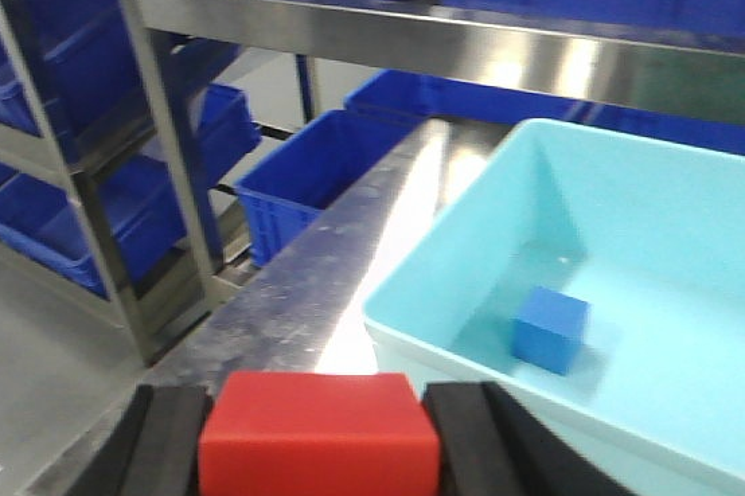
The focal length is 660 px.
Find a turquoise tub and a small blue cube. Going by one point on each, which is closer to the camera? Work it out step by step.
Turquoise tub: pixel (490, 245), depth ≈ 46.1 cm
Small blue cube: pixel (553, 328), depth ≈ 39.7 cm
Compare the depths: 39.7 < 46.1
Closer: small blue cube
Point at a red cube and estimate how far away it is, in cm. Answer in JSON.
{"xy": [318, 464], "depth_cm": 9.4}
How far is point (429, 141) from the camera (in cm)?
65.1
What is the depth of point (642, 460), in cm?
30.9
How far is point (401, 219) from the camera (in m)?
0.557
